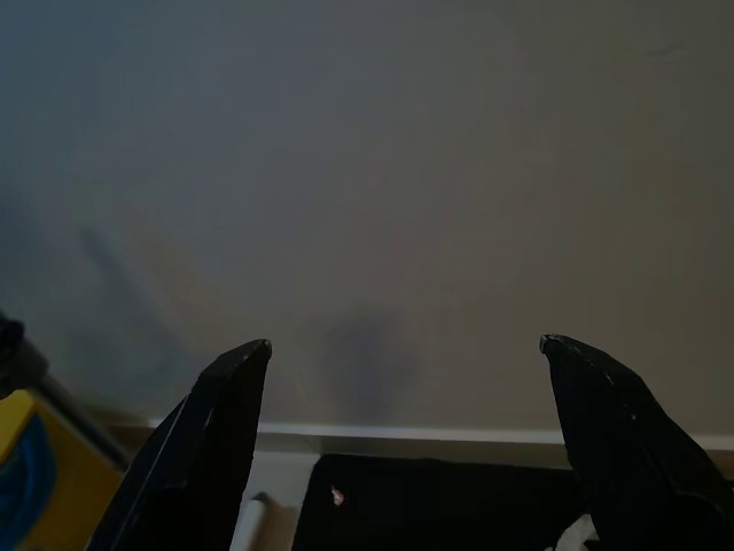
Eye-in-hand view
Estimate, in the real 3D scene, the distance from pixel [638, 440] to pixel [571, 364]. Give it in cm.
about 2.6 centimeters
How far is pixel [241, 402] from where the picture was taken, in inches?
about 3.6 inches
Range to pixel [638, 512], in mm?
about 72 millimeters
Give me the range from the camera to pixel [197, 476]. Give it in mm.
about 70 millimeters
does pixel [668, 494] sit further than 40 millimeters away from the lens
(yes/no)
yes
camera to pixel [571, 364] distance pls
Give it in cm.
about 9.8 centimeters
